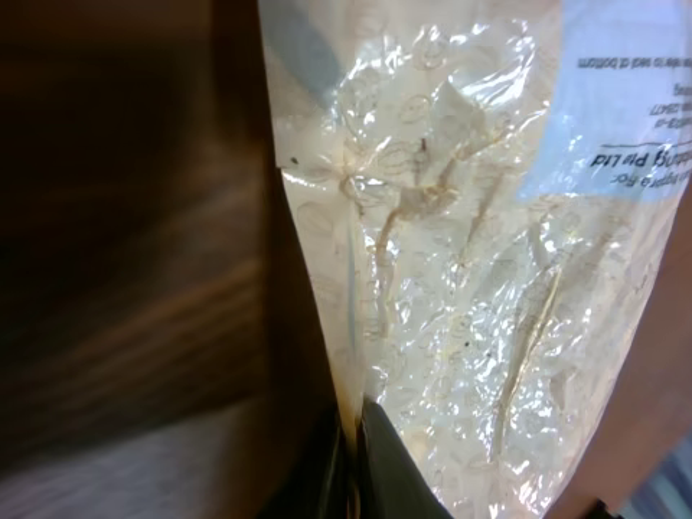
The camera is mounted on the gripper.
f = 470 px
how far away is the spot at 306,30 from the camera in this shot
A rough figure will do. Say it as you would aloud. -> Eight centimetres.
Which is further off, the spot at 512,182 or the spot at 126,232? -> The spot at 512,182.
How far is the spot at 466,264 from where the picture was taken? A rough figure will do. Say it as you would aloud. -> Twelve centimetres.
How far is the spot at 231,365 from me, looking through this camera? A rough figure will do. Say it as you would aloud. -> Nine centimetres.
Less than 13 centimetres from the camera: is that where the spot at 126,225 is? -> Yes.
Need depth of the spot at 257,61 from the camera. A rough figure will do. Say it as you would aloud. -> Seven centimetres.
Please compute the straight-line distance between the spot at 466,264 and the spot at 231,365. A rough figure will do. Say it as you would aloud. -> Six centimetres.
